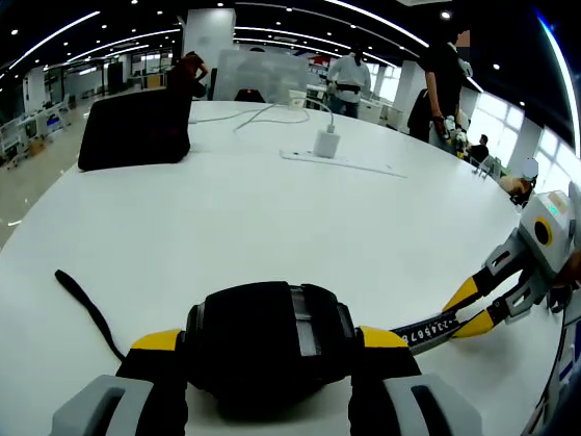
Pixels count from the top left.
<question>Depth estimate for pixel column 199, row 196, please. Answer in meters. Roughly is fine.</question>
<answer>Approx. 0.27 meters.</answer>
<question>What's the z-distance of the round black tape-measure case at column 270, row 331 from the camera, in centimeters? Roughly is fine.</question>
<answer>Approx. 7 centimeters.</answer>
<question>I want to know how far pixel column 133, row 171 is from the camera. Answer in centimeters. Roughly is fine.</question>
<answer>Approx. 30 centimeters.</answer>
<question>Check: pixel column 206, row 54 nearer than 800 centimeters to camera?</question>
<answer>Yes.</answer>
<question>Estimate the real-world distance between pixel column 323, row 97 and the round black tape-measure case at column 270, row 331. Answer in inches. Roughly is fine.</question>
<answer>Approx. 139 inches.</answer>
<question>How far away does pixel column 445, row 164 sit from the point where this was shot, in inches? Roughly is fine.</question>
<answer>Approx. 31 inches.</answer>
